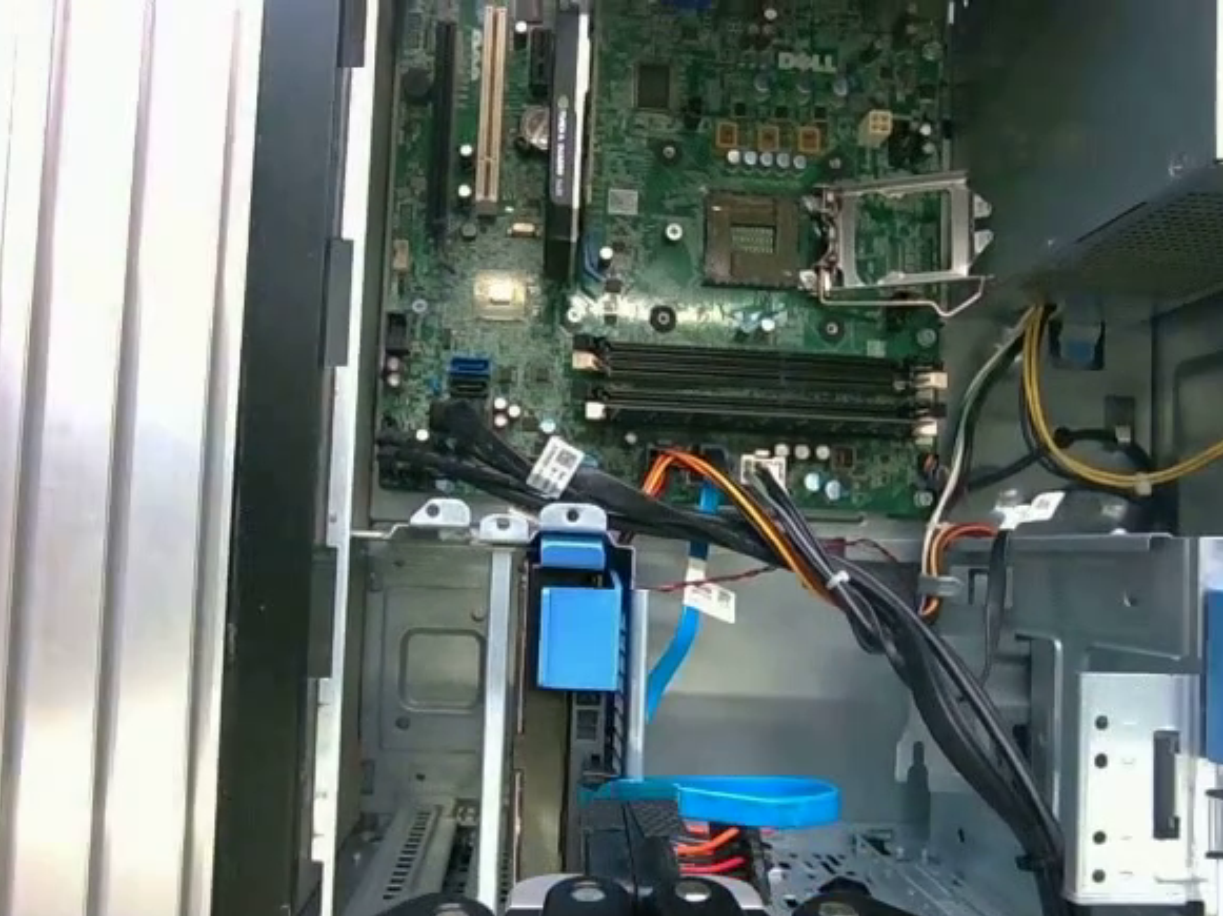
How wide is the processor chip at (752, 247), so I know how far to open the claw?
4.2 centimetres
What distance is the processor chip at (752, 247) from the camera at?
36.6 centimetres
